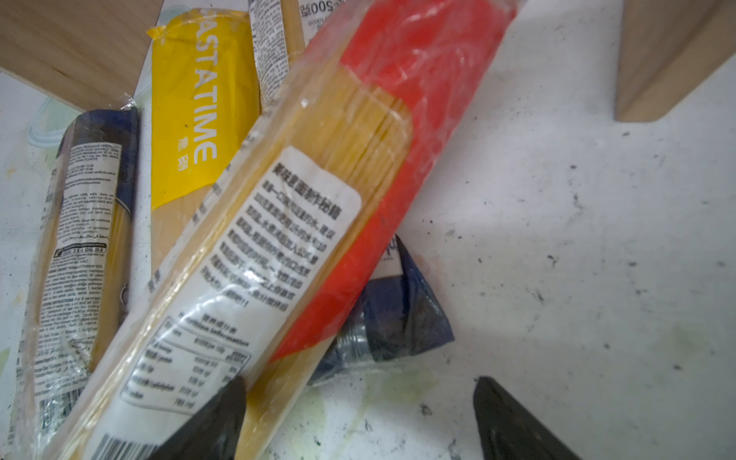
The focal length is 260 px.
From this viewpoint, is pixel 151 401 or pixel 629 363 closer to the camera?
pixel 151 401

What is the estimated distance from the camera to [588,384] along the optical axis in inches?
4.02

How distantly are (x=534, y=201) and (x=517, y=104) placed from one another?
4.8 centimetres

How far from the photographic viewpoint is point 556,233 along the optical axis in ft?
0.384

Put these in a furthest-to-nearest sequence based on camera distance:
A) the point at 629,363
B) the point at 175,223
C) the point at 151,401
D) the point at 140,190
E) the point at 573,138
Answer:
the point at 140,190 → the point at 175,223 → the point at 573,138 → the point at 629,363 → the point at 151,401

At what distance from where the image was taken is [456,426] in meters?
0.112

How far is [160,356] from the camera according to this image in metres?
0.078

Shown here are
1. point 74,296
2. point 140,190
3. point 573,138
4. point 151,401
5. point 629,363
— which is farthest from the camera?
point 140,190

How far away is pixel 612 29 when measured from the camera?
129 millimetres

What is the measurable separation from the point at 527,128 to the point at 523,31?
0.052 metres

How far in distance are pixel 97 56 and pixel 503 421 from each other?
37.2 cm

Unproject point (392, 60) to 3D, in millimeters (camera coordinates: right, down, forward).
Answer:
(7, -49, 83)

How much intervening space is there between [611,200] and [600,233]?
0.047 ft

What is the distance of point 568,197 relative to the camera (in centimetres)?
11.9

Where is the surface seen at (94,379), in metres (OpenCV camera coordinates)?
(-0.101, 0.051, 0.090)

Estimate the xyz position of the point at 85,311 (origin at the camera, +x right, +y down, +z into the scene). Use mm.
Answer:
(-196, 53, 172)

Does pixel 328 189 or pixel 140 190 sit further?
pixel 140 190

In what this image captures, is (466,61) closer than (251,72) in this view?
Yes

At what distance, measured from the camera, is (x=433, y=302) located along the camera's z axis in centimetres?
11.5

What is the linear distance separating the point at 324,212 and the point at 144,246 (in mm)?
210

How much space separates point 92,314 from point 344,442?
193 millimetres

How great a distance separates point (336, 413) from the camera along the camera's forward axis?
12.9 centimetres

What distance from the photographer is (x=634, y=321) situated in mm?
102
